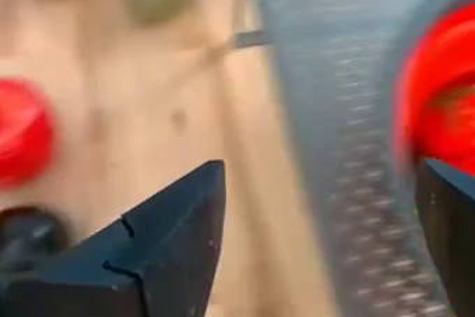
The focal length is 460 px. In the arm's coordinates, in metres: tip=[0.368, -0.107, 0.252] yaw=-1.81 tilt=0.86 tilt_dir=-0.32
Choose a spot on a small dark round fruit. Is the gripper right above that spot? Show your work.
Small dark round fruit: at (25, 236)
Spot straight below the gripper: (270, 299)
Error right in the picture: about -0.163 m
Error up in the picture: about 0.030 m
Picture right, in the arm's axes = (cos(yaw), sin(yaw)) = (cos(-1.81), sin(-1.81)) = (-0.237, -0.972)
Picture up, in the arm's axes = (-sin(yaw), cos(yaw)) = (0.972, -0.237)
Move = error right * picture right + error up * picture up = -0.163 * (-0.237, -0.972) + 0.030 * (0.972, -0.237) = (0.068, 0.151) m
New position = tip + move = (0.368, -0.107) + (0.068, 0.151) = (0.436, 0.044) m
Distance to move = sqrt(0.068^2 + 0.151^2) = 0.166 m
Lined up (within 0.02 m)? 0.166 >= 0.02, so no
